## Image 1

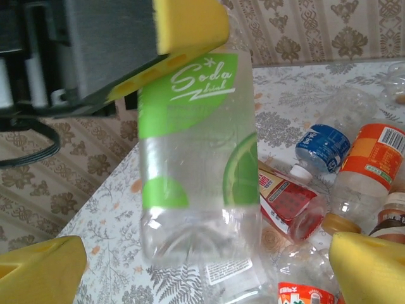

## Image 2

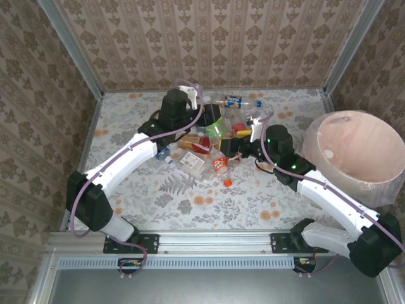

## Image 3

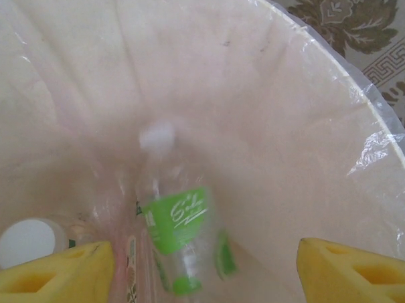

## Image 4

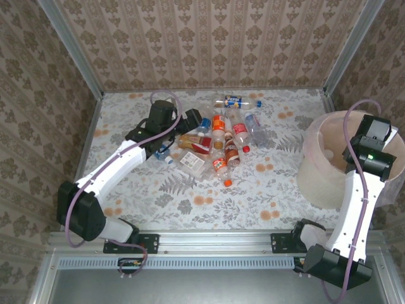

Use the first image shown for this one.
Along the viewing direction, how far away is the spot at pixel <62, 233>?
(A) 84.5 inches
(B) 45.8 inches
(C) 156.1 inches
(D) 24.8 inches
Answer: (D)
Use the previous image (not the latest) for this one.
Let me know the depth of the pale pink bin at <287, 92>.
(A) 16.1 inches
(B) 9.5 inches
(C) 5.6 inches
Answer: (C)
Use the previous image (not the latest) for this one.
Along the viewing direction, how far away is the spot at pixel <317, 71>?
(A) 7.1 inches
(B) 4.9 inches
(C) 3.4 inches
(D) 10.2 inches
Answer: (B)
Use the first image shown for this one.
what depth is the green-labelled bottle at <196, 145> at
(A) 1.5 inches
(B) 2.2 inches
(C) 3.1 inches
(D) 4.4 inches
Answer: (D)
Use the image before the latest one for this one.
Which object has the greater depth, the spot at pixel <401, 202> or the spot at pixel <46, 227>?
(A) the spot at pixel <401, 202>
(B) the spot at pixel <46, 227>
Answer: (B)
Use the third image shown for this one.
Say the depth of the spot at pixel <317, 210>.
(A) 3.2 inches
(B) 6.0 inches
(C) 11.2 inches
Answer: (B)
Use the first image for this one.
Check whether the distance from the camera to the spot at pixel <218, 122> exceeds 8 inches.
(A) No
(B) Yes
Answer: (A)
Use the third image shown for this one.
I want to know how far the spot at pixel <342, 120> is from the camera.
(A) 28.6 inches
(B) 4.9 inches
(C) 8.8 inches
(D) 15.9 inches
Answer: (B)
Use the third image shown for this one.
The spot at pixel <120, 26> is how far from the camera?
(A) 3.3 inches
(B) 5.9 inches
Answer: (B)
